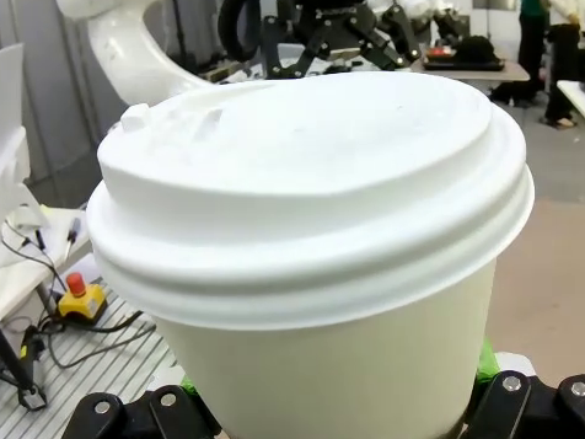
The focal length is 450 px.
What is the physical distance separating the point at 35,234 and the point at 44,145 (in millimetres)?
3133

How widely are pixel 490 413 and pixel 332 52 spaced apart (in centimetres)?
35.0

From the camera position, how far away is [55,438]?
2.018ft

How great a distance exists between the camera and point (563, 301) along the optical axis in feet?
1.738

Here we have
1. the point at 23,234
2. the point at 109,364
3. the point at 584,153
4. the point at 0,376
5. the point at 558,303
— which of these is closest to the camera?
the point at 558,303

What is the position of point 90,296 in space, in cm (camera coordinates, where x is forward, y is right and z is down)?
(85.2, -41.8, 16.1)

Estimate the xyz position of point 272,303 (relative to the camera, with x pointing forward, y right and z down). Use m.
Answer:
(0.063, -0.003, 0.012)

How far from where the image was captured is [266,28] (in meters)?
0.377

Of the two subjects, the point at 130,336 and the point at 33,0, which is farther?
the point at 33,0

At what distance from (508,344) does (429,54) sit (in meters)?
1.843

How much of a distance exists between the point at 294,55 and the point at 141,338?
2.082 feet

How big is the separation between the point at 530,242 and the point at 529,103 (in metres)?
4.327

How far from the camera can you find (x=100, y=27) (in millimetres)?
649

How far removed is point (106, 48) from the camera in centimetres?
65.7

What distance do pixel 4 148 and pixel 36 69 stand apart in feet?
10.263

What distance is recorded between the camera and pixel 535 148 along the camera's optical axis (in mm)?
3138

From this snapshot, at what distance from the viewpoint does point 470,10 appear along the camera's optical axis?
5.203 metres

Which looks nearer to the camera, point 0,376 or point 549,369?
point 549,369

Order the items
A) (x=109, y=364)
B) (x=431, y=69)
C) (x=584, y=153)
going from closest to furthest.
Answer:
(x=109, y=364) < (x=431, y=69) < (x=584, y=153)

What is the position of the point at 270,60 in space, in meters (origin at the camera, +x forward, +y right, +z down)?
(0.374, -0.020, -0.138)

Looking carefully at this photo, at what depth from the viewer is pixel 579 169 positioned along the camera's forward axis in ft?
8.902

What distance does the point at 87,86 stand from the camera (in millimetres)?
3909
